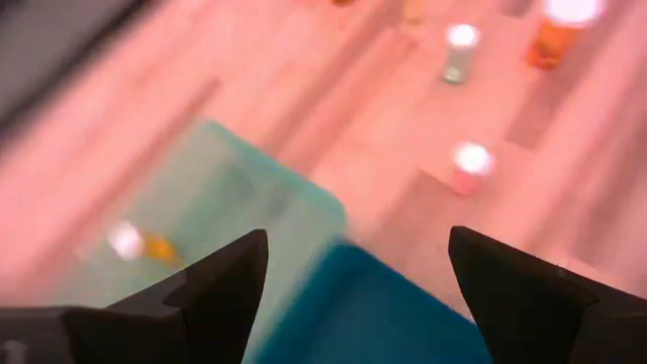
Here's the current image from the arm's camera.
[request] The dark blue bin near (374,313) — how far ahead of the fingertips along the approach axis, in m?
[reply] 0.143 m forward.
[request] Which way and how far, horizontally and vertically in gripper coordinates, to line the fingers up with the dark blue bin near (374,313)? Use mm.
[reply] You'd move 33 mm to the right and 156 mm down.
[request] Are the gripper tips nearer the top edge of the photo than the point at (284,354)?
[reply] Yes.
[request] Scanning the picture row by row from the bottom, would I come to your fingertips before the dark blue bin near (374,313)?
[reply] No.
